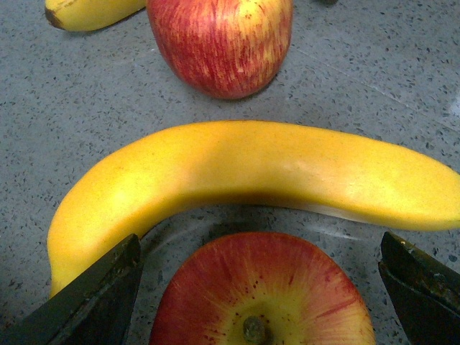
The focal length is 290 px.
(1) On which side, left or right, of the fingers is the banana located at x=350, y=176?
Solution: right
(2) How much does the wrist need to advance for the fingertips to be even with the banana located at x=350, y=176? Use m.
Solution: roughly 0.019 m
(3) In the wrist-mounted camera's picture, how far above or below the tool's aim does the banana located at x=350, y=176 appear? Use m.
Solution: 0.010 m up
